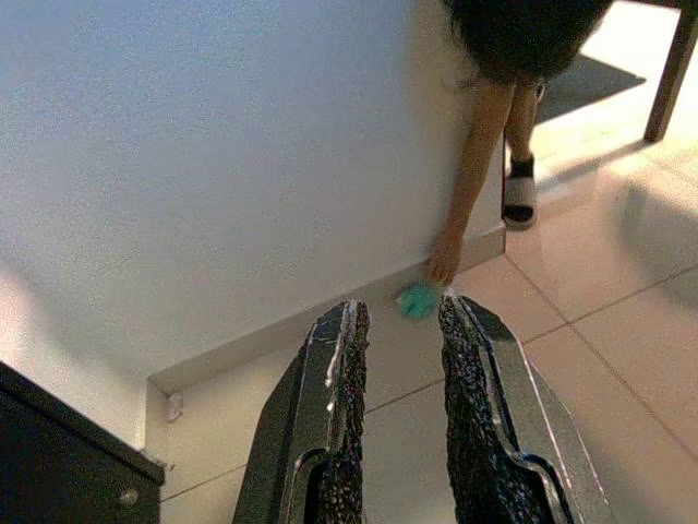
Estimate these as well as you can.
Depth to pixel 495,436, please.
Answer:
6.9 cm
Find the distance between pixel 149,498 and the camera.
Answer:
82.0 cm
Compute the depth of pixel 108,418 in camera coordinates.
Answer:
80.7 cm
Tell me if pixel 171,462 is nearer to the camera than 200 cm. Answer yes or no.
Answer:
yes
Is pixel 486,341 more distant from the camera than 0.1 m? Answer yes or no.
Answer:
no
